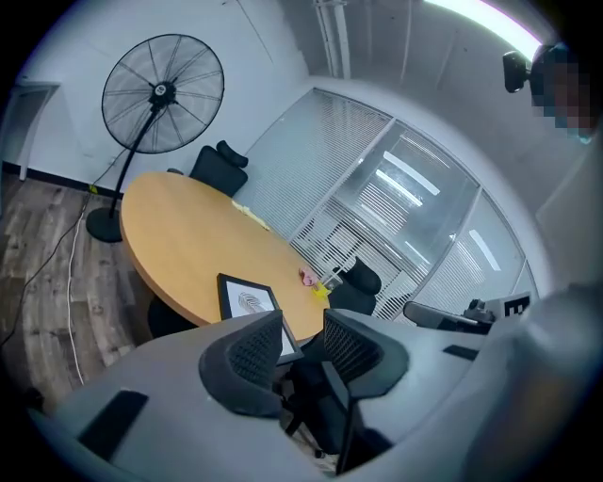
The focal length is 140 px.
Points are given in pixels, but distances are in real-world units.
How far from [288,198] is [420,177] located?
1.187 metres

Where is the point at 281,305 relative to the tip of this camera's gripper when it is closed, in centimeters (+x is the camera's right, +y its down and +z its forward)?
(-6.5, 12.8, 25.8)

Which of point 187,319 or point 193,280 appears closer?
point 187,319

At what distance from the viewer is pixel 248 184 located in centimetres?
135.6

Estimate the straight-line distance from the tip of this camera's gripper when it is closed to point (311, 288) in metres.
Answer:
0.555

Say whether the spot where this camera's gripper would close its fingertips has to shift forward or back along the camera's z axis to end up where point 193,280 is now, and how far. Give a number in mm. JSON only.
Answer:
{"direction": "forward", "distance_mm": 115}

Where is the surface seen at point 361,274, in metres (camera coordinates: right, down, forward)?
(0.389, 0.230, 0.882)

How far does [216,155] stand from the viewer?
106.9 centimetres

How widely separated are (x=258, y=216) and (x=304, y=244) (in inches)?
20.13

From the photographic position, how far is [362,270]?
895 mm

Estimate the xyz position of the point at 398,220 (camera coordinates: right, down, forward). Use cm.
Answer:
(76.6, -15.0, 100.7)

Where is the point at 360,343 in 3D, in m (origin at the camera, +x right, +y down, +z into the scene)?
(0.031, 0.055, 0.062)

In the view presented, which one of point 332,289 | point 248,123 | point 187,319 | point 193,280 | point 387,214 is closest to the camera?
point 187,319

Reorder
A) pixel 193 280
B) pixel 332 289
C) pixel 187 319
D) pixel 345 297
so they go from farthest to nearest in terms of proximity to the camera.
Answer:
1. pixel 345 297
2. pixel 332 289
3. pixel 193 280
4. pixel 187 319

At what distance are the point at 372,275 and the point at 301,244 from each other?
0.607 metres

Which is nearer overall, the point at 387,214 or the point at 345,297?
the point at 345,297

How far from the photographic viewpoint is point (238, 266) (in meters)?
0.375

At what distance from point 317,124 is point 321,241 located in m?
1.208

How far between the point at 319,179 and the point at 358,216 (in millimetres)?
460

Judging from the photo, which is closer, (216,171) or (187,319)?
(187,319)

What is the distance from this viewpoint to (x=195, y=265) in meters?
0.255

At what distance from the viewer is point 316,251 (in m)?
1.156

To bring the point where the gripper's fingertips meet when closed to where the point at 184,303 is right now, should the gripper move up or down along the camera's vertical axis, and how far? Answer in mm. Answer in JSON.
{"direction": "down", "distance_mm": 47}

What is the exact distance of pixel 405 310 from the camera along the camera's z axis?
171 mm

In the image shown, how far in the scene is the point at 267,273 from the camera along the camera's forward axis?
464 mm

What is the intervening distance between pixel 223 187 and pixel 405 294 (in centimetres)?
180.8

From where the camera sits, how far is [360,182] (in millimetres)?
1111
